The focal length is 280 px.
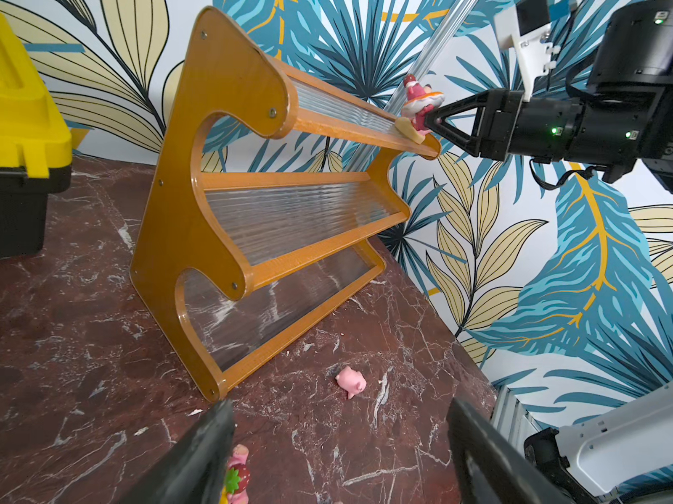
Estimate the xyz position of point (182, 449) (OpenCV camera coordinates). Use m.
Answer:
(-0.039, 0.047, 0.072)

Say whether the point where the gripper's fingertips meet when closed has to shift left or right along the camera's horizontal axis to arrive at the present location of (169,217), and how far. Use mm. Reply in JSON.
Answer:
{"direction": "left", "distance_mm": 168}

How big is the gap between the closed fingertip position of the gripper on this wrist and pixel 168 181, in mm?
265

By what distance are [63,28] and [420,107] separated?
0.452 m

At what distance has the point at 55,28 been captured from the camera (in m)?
0.348

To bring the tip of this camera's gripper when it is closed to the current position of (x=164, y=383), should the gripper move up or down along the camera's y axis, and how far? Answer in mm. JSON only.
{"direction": "down", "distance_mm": 86}

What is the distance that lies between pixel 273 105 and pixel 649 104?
1.121ft

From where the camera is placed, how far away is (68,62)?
0.375 meters

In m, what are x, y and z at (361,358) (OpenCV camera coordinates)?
(0.046, 0.181, 0.512)

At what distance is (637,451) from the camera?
35.1 centimetres

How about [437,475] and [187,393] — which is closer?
[187,393]

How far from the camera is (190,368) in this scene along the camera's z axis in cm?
33.0

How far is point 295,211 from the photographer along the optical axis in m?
0.396

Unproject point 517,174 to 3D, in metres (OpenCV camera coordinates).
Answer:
(0.438, -0.175, 0.675)

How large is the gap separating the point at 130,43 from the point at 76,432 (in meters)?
0.452

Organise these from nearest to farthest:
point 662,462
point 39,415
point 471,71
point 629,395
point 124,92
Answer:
point 39,415 < point 662,462 < point 124,92 < point 629,395 < point 471,71

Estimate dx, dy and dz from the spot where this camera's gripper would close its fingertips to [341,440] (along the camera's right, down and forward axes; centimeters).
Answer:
(0.6, 19.4, 29.5)

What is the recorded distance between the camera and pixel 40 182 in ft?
0.828

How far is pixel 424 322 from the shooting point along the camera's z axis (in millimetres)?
718

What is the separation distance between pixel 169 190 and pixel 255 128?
12.8cm

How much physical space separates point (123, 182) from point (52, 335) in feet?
0.829

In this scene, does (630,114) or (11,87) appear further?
(630,114)

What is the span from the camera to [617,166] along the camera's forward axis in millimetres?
280

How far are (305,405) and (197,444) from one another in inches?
13.93

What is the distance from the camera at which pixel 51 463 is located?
0.234m

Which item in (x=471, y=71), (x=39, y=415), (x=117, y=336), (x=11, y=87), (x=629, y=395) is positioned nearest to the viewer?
(x=11, y=87)
